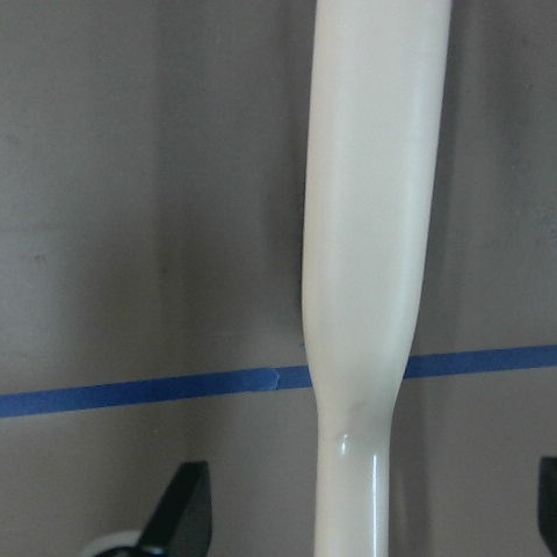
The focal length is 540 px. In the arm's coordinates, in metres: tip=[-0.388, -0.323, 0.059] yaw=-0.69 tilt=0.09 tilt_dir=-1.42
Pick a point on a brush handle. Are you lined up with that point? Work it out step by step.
Brush handle: at (378, 49)
Going straight down, the gripper lands at: (367, 460)
Gap right in the image ~ 0.004 m
Gap up in the image ~ 0.121 m
Image right, in the arm's axes = (cos(yaw), sin(yaw)) = (cos(-0.69), sin(-0.69)) = (0.771, -0.637)
Image up, in the arm's axes = (-sin(yaw), cos(yaw)) = (0.637, 0.771)
Move = gap right * image right + gap up * image up = 0.004 * (0.771, -0.637) + 0.121 * (0.637, 0.771) = (0.080, 0.091) m
Goal = tip + move = (-0.388, -0.323) + (0.080, 0.091) = (-0.308, -0.232) m
Distance to move = sqrt(0.080**2 + 0.091**2) = 0.121 m
Lined up (within 0.02 m)? 0.121 >= 0.02, so no
